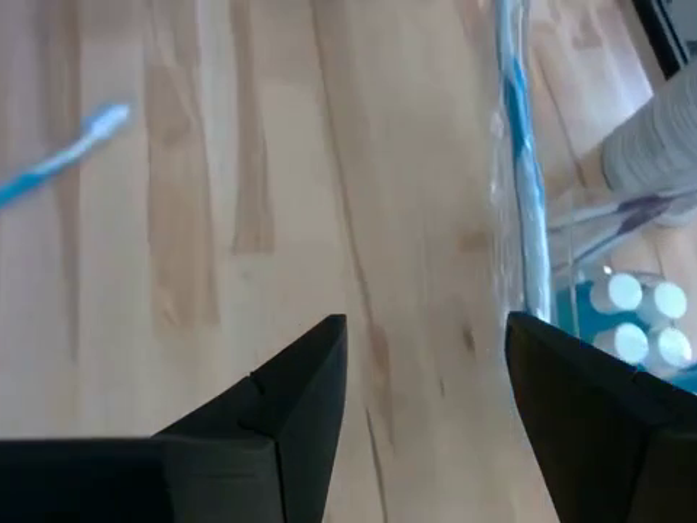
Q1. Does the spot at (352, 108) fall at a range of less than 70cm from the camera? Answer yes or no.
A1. Yes.

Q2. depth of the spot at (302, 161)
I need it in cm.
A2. 37

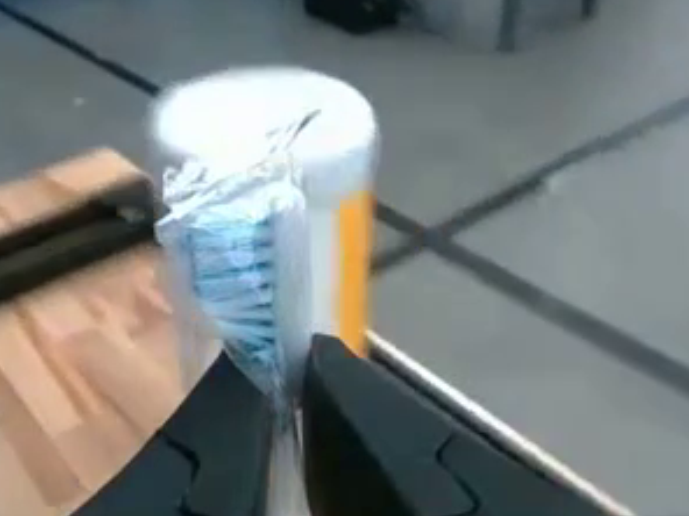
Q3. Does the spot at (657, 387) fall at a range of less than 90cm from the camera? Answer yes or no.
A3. No.

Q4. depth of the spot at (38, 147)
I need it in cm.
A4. 262

